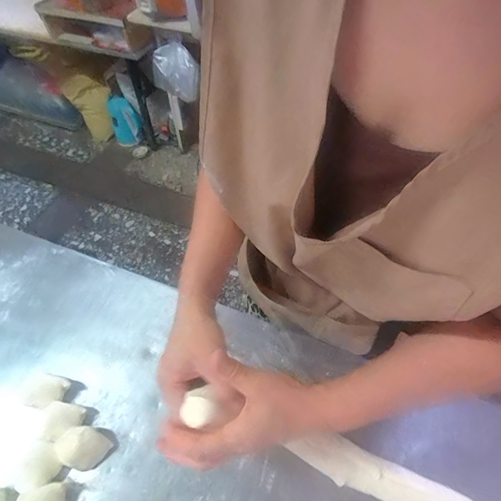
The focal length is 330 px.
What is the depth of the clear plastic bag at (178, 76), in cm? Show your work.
Edge pixels: (180, 43), (180, 99)
Real size: about 25.5 cm
Size in pixels = 99 - 43 = 56 px
Distance from the camera = focal length * real size / size in pixels = 330 * 25.5 / 56 = 150.3 cm
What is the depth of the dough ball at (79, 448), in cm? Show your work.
Edge pixels: (63, 465), (98, 430)
Real size: about 6.2 cm
Size in pixels = sqrt((98 - 63)^2 + (465 - 430)^2) = 49 px
Distance from the camera = focal length * real size / size in pixels = 330 * 6.2 / 49 = 41.8 cm
